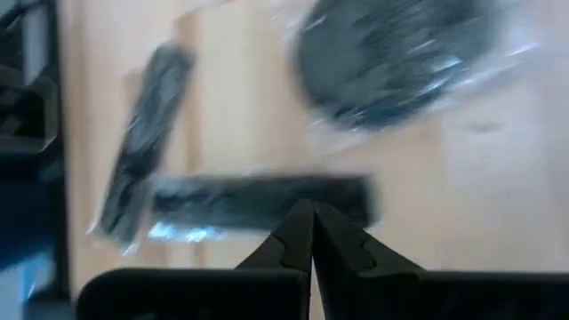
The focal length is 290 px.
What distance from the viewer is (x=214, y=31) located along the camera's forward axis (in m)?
0.17

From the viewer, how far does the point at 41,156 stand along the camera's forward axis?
0.19m

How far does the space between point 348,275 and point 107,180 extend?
18.0 centimetres

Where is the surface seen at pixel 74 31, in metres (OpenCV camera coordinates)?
(-0.149, -0.092, 0.204)

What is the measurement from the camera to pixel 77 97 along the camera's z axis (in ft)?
0.66

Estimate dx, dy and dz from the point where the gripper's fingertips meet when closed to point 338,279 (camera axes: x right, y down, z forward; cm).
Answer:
(0.3, 1.1, -3.8)

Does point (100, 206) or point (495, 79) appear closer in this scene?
point (495, 79)

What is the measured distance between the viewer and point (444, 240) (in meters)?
0.12

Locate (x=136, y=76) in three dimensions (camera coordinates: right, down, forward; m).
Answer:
(-0.094, -0.054, 0.183)

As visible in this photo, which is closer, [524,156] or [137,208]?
[524,156]

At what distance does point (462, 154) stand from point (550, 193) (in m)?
0.03

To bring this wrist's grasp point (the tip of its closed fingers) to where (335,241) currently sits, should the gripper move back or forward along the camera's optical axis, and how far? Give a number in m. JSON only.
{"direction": "back", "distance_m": 0.037}

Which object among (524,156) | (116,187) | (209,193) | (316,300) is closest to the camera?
(524,156)

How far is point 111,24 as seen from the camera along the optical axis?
0.632 ft

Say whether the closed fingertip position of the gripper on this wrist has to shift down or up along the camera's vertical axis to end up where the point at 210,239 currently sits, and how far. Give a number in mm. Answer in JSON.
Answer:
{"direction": "down", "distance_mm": 25}

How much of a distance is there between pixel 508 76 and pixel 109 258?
0.774 ft

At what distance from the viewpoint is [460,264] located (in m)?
0.12

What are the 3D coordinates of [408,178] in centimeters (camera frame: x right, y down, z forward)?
(5.6, 0.8, 13.0)

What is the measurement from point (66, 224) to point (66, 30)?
0.454 ft

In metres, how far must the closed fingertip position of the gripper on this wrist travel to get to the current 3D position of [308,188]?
0.04

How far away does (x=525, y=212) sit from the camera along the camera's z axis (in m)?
0.12

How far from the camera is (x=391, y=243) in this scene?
0.13 meters

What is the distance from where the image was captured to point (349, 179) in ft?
0.45

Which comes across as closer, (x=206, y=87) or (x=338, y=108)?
(x=338, y=108)

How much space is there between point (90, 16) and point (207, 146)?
135 millimetres

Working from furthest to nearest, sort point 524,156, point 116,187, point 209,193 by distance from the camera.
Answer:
point 116,187
point 209,193
point 524,156

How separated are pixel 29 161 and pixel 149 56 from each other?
0.338 ft
